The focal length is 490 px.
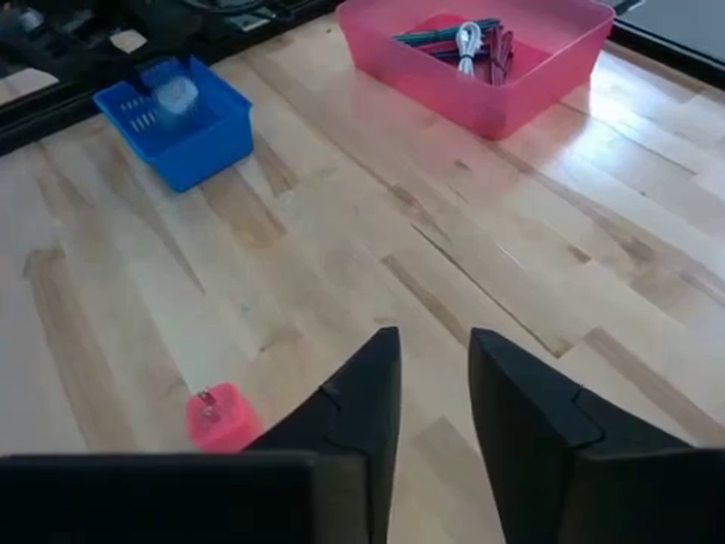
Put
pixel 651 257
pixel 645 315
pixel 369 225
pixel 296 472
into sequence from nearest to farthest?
pixel 296 472
pixel 645 315
pixel 651 257
pixel 369 225

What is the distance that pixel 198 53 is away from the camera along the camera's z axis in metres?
0.64

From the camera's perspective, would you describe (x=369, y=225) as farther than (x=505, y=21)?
No

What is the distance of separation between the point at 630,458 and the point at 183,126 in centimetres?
60.3

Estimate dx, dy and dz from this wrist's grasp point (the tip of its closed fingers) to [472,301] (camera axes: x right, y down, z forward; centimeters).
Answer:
(6.7, 0.5, 26.9)

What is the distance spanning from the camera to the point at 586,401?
0.07m

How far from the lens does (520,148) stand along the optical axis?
0.47 m

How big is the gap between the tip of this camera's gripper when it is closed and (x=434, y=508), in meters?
0.23

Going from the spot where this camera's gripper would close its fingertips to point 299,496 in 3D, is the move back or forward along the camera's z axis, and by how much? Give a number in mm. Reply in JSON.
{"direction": "back", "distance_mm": 74}

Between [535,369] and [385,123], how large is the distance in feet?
1.56

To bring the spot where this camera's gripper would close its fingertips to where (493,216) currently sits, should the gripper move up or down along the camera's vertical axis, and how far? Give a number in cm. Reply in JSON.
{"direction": "up", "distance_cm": 6.6}

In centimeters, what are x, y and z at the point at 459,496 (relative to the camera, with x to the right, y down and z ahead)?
(6.0, 13.7, 29.7)

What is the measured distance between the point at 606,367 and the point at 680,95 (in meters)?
0.33

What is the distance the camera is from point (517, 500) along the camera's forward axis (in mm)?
77

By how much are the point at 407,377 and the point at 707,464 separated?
12.49 inches

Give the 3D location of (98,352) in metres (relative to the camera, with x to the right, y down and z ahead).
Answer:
(-0.208, 0.064, 0.401)

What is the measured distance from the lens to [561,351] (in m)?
0.34

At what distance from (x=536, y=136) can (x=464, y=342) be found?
0.793ft

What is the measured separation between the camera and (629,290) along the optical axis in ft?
1.19

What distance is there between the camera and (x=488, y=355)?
8.9 centimetres

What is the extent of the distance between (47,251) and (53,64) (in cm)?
16.8

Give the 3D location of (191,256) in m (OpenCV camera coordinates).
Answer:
(-0.152, -0.014, 0.450)

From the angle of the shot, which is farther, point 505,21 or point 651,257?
point 505,21

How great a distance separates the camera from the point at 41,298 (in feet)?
1.46

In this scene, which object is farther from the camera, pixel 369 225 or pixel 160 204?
pixel 160 204

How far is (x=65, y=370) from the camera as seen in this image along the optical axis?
15.58 inches

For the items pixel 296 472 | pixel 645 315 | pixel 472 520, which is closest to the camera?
pixel 296 472
